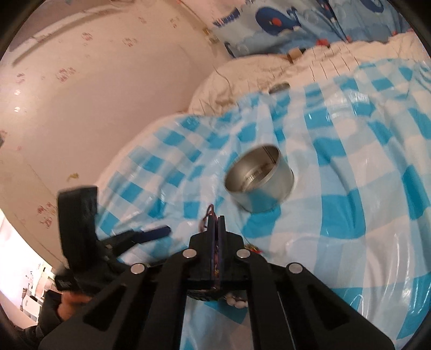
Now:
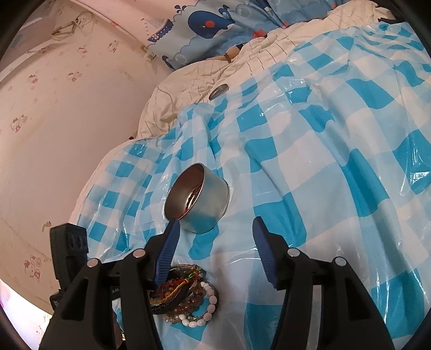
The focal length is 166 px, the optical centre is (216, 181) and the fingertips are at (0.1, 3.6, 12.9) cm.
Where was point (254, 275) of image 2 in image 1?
[319, 257]
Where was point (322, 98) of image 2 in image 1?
[385, 117]
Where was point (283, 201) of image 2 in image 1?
[349, 196]
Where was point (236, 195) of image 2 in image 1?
[305, 183]
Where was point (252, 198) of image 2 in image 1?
[321, 188]
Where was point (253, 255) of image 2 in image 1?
[318, 238]
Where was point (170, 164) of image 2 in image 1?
[230, 142]
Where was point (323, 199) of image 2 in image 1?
[384, 199]
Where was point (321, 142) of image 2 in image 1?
[385, 152]
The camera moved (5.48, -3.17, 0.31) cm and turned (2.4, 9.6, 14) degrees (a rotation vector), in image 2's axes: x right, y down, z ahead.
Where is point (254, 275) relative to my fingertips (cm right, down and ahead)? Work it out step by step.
Same point in image 1: (319, 257)
Lens distortion: too large to triangulate
Depth by eye ≈ 13.3 cm
Right of the camera ≈ 3.5 cm
Down from the camera ≈ 8.7 cm
Offset = (right, down, depth) - fingertips = (3.5, 8.7, 13.3) - (0.1, 3.6, 12.9) = (3.4, 5.1, 0.4) cm
Between the fingers? no
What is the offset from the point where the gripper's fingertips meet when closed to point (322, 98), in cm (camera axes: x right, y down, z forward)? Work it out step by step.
Same point in image 1: (385, 117)
Lens distortion: too large to triangulate
Depth by eye ≈ 17.4 cm
Right of the camera ≈ 14.7 cm
Down from the camera ≈ -11.5 cm
Offset = (right, down, depth) - fingertips = (14.7, -11.5, 17.4) - (0.1, 3.6, 12.9) = (14.6, -15.1, 4.5) cm
Between the fingers? no
